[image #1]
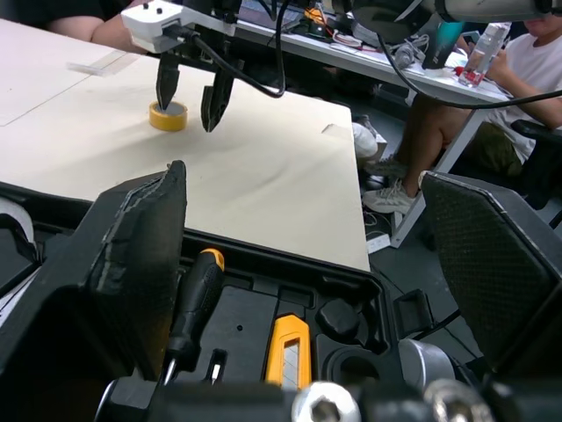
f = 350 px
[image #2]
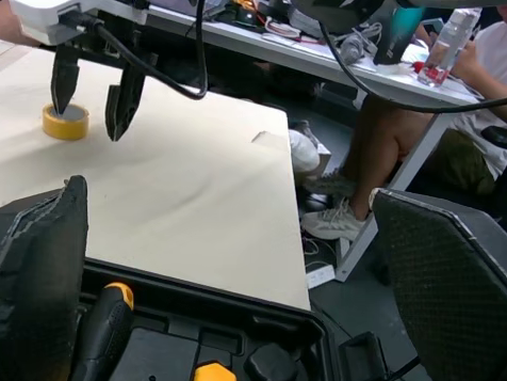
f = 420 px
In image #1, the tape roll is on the left.
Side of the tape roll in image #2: left.
